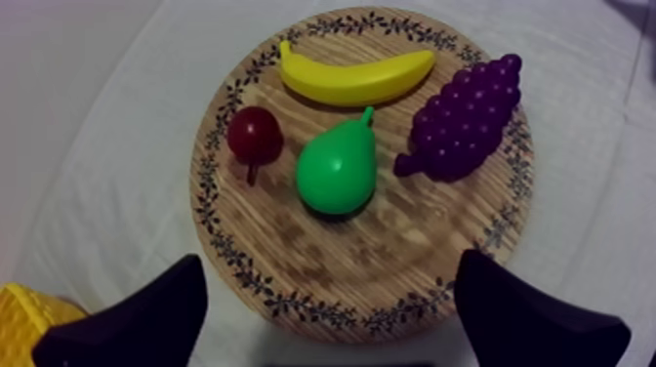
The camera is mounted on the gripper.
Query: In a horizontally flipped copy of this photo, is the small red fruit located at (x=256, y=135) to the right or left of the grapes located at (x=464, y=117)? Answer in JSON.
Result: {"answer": "right"}
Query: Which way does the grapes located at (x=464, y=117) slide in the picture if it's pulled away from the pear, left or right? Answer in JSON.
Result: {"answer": "right"}
